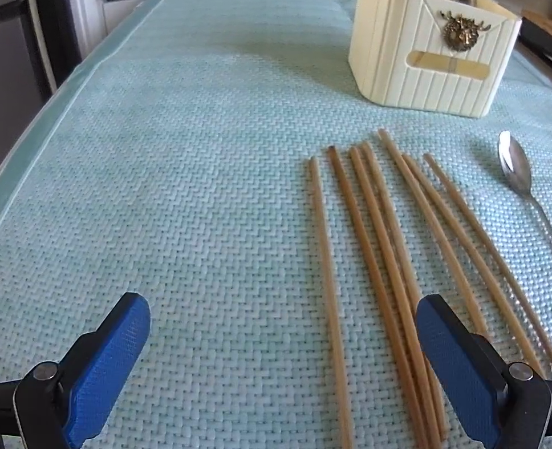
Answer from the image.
From the camera, how far is pixel x=219, y=109? Answer in centimeters.
Answer:
31.9 cm
I'd like to know which is nearer the camera: pixel x=526, y=140 or pixel x=88, y=168.
Answer:
Pixel x=88, y=168
How far apart are pixel x=406, y=213 and pixel x=219, y=109 in real space, point to point? Answer in centimeters.
Answer:
19.5 cm
I need the actual distance from pixel x=507, y=290 to pixel x=226, y=296, not the on-screen one. Answer in centimeters.
Answer:
18.2 cm
Work out how much farther pixel x=406, y=213 lies from the camera than pixel x=507, y=290 does. Answer in centimeters.
Answer:
4.6 cm
Determine whether pixel x=226, y=296 or pixel x=56, y=146 is closer to the camera.
Answer:
Pixel x=226, y=296
